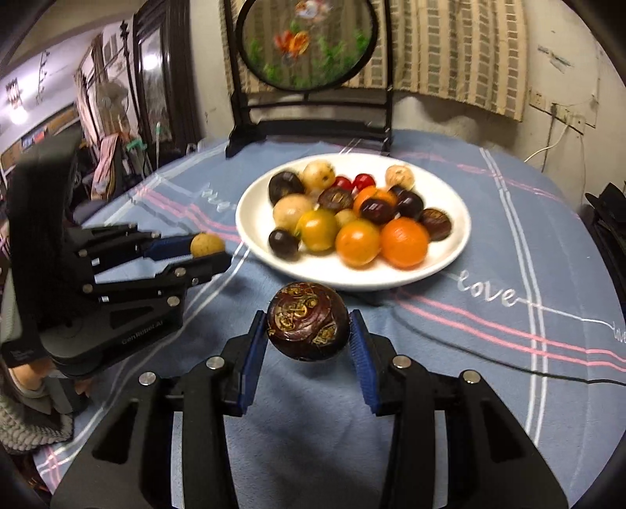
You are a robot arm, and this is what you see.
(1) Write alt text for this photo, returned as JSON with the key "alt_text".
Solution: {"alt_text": "Two black grippers holding small round objects near a white plate of colorful fruit-like pieces on a blue cloth."}
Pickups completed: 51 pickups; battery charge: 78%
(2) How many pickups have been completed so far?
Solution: 51 pickups
(3) What's the camera's distance to the surface at (349,269)? Answer in a sentence.
Solution: The distance between the lens and the surface at (349,269) is 211 mm.
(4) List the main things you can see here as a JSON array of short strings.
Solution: ["black gripper with blue pads", "second black gripper", "dark brown patterned round object", "white plate", "assorted fruit-like objects", "blue cloth with writing and stripes", "round decorative panel in a dark stand", "patterned curtain", "cables", "dark-framed mirror or cabinet"]
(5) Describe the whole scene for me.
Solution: A black gripper with blue pads holds a dark, patterned round object above a surface covered with a blue striped cloth. Behind it is a white plate of round fruit-like objects in orange, yellow, red and dark brown, and another gripper on the left holds a small yellowish one. A decorative round panel in a dark stand and a patterned curtain are at the back of the room.
(6) How far is the plate at pixel (450,259) from where the picture was taken? Answer in a sentence.
Solution: Looking through the camera, the plate at pixel (450,259) is about 171 mm away.
